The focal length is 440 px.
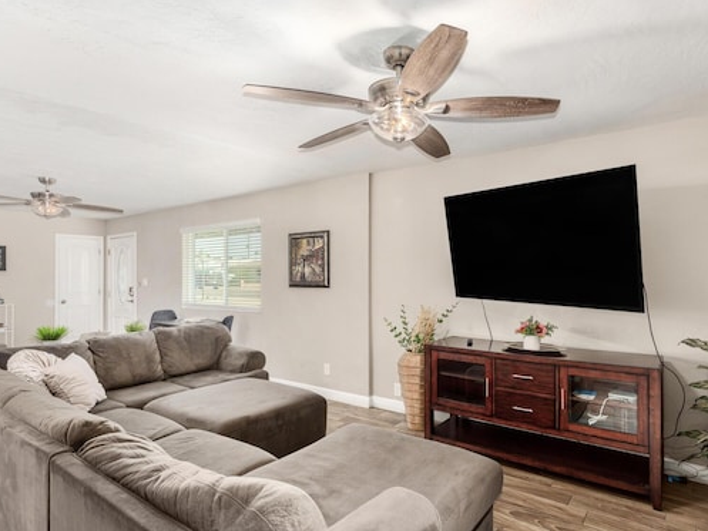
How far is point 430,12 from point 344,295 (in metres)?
3.05

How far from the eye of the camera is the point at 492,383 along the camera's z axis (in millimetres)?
2941

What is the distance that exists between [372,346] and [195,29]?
10.2 ft

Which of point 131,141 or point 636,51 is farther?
point 131,141

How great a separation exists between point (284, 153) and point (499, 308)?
7.08ft

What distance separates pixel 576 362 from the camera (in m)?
2.60

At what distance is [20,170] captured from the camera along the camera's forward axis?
422 cm

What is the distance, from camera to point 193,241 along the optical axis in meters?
6.23

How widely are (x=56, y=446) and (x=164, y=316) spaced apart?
4.58 meters

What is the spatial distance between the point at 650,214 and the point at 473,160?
1371 mm

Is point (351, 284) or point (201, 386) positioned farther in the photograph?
point (351, 284)

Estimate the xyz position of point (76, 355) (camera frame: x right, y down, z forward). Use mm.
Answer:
(-1921, 626, 3092)

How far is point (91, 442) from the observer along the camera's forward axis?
1330mm

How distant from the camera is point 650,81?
7.39 feet

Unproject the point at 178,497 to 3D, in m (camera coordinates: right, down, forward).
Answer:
(-0.40, 0.54, 1.01)

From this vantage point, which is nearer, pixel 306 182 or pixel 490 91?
pixel 490 91

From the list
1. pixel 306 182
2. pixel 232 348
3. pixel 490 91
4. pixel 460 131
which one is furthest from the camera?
pixel 306 182

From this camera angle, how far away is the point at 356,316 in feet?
14.2

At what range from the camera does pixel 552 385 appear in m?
2.70

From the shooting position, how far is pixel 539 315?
329 centimetres

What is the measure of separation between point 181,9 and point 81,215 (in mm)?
6668

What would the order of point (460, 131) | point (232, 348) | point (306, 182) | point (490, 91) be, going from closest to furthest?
point (490, 91) → point (460, 131) → point (232, 348) → point (306, 182)

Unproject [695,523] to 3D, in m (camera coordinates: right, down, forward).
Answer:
(1.81, 1.37, 2.22)
